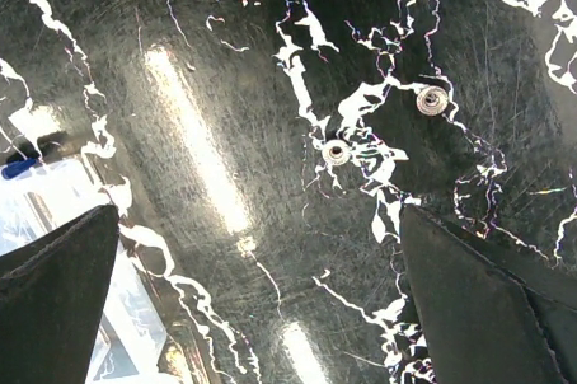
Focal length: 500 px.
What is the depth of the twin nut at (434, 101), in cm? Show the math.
Actual span ≈ 1.4 cm
Edge pixels: (416, 101), (449, 101)
Apparent span = 449 - 416 = 33 px
Distance = focal length * actual span / apparent span = 500 * 1.4 / 33 = 21.2 cm
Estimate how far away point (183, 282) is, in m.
0.289
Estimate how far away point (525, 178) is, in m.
0.233
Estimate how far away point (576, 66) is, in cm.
21.0
